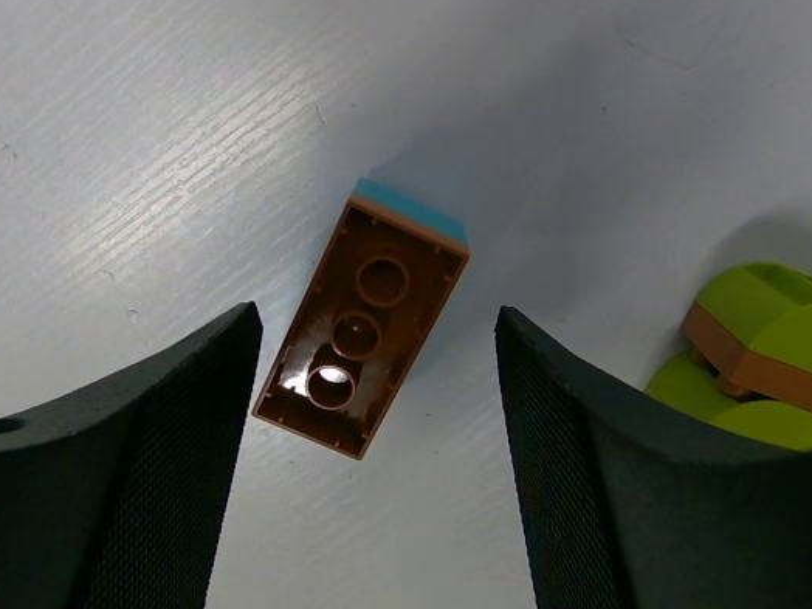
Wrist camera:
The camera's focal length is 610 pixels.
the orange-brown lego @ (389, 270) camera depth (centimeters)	14.1
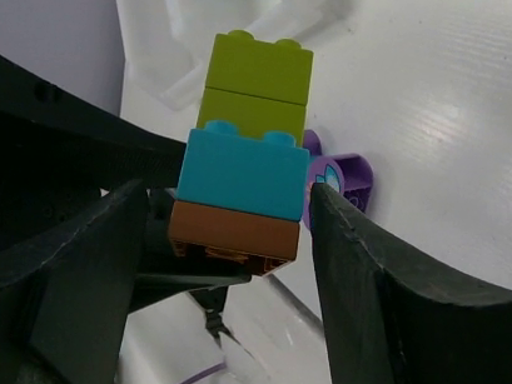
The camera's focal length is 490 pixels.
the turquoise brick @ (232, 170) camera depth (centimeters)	12.9
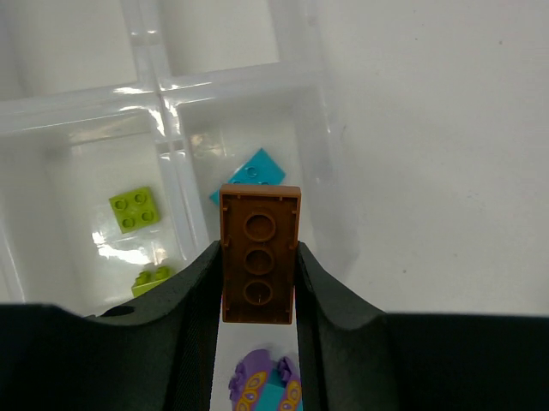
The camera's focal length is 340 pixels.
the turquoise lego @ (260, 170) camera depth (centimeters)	27.7
